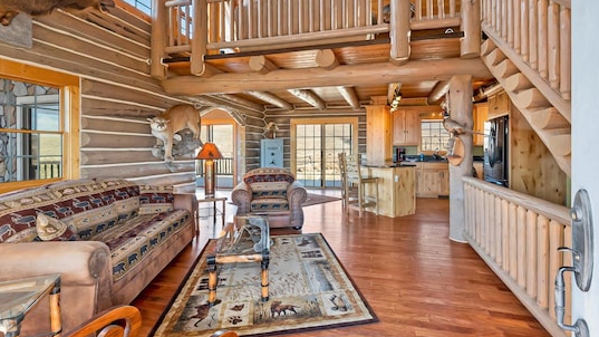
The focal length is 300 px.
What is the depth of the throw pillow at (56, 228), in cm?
209.8
